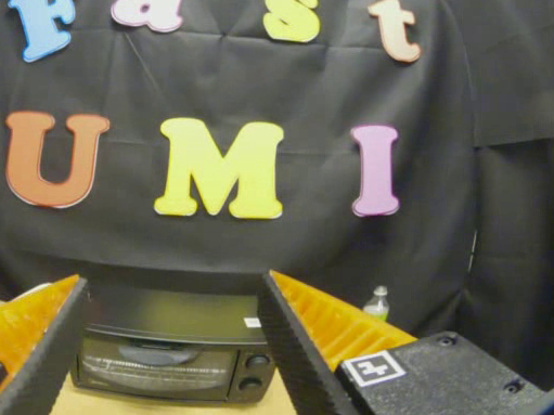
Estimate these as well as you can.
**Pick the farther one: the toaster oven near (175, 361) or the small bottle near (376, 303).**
small bottle

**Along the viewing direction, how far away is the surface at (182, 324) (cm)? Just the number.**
54.2

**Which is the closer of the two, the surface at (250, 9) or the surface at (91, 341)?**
surface at (91, 341)

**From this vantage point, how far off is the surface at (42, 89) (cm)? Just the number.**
79.7

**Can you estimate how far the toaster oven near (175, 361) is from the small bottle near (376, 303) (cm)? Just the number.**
43.5

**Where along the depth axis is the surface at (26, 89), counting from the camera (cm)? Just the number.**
78.2

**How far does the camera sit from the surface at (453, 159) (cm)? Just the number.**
105.4

